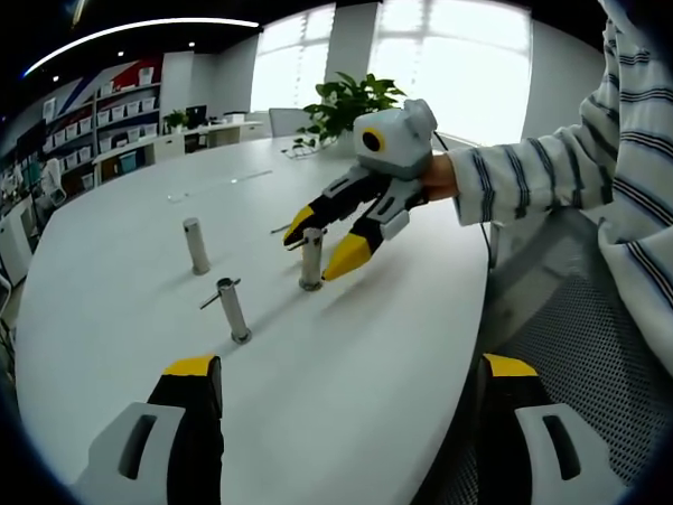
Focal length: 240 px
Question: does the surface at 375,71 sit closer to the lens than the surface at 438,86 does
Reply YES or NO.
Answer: NO.

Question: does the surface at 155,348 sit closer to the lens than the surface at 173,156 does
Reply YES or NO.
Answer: YES.

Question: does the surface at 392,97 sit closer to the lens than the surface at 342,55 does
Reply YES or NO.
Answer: YES.

